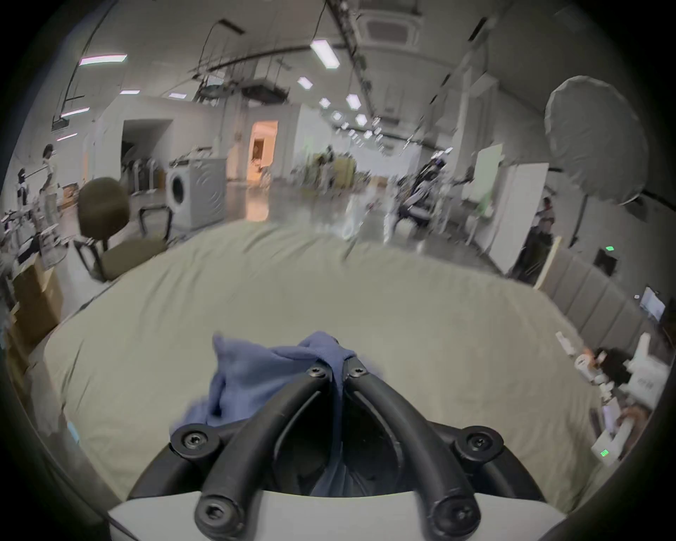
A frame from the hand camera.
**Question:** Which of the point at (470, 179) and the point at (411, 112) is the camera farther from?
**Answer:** The point at (411, 112)

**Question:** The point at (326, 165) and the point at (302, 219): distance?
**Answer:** 3.41 m

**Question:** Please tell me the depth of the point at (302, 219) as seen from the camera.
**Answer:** 3.13 m

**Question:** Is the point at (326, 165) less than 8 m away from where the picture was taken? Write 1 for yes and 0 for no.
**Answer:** 1

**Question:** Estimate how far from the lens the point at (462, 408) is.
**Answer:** 0.29 m

